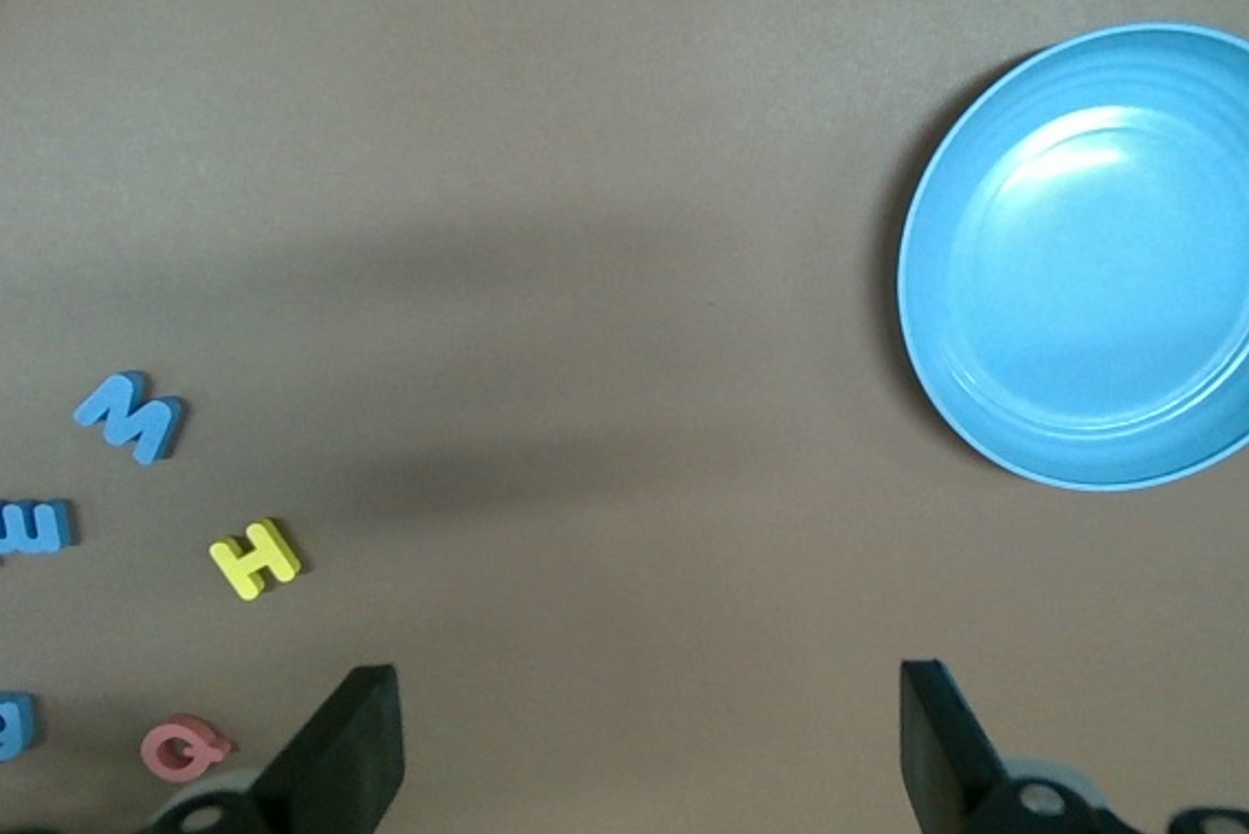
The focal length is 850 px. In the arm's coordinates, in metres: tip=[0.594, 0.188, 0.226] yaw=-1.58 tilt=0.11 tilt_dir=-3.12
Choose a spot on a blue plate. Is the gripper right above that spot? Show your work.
Blue plate: pixel (1131, 249)
Going straight down, the gripper lands at: (677, 383)
Error right in the image ≈ 0.203 m
Error up in the image ≈ 0.059 m
Image right, in the arm's axes = (cos(yaw), sin(yaw)) = (cos(-1.58), sin(-1.58)) = (-0.009, -1.000)
Image up, in the arm's axes = (-sin(yaw), cos(yaw)) = (1.000, -0.009)
Move = error right * image right + error up * image up = 0.203 * (-0.009, -1.000) + 0.059 * (1.000, -0.009) = (0.057, -0.204) m
Target = tip + move = (0.594, 0.188) + (0.057, -0.204) = (0.651, -0.016) m
Distance to move = sqrt(0.057^2 + (-0.204)^2) = 0.212 m
Lined up (within 0.02 m)? 0.212 >= 0.02, so no
